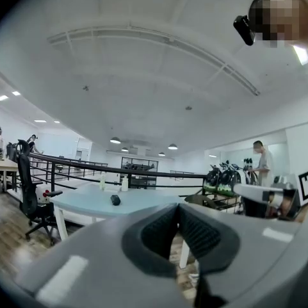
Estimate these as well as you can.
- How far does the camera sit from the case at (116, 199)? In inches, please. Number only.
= 31.5
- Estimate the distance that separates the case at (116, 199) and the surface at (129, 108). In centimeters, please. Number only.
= 427.0
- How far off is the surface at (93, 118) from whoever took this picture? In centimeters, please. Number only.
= 468.3
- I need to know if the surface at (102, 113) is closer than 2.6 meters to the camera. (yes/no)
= No.
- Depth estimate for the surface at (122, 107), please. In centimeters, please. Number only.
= 416.1
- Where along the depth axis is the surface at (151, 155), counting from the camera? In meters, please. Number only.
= 7.545
